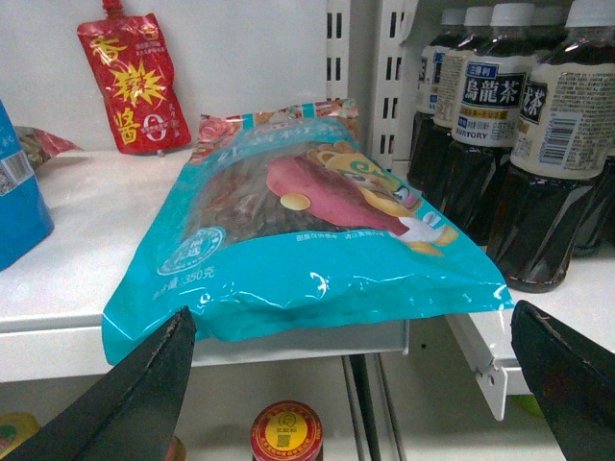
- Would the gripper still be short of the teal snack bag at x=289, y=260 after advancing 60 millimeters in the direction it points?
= Yes
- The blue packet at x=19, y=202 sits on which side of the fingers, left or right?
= left
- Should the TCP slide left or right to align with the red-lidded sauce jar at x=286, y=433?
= left
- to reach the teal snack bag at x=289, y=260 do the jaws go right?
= No
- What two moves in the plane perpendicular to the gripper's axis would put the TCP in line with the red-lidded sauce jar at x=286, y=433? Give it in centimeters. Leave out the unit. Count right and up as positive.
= (-3.6, -28.8)
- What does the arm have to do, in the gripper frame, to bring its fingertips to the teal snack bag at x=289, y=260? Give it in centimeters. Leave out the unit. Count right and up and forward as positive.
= (-2.1, -4.2, 9.3)
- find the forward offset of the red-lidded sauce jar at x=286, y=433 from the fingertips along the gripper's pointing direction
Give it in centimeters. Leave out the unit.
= 15.4
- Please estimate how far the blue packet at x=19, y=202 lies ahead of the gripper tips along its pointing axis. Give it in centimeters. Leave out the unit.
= 19.0
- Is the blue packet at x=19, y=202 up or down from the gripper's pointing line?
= down
